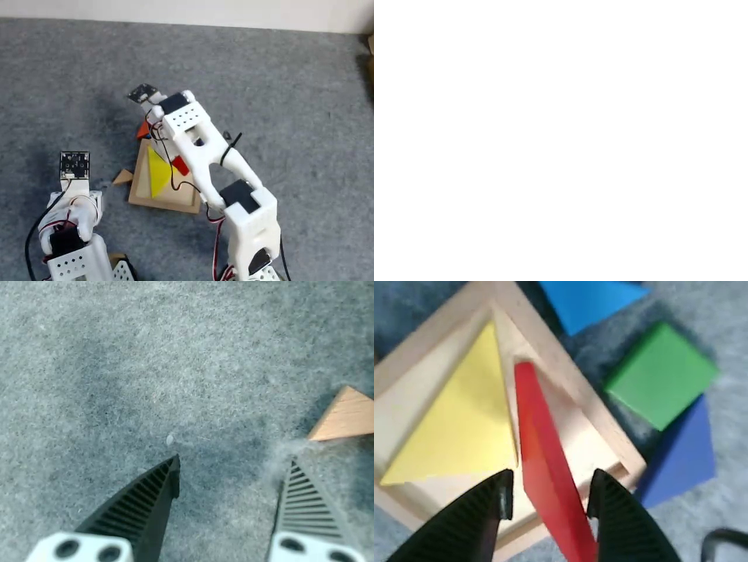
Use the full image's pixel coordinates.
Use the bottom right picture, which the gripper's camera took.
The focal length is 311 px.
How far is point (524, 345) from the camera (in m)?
0.129
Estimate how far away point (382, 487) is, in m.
0.157
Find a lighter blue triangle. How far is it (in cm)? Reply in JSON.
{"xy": [582, 291], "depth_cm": 11.6}
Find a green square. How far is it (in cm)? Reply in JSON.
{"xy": [661, 375], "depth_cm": 12.9}
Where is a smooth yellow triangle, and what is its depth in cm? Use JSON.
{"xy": [460, 421], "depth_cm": 14.2}
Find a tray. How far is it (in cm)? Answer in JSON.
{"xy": [408, 358], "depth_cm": 12.3}
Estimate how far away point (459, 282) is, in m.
0.124
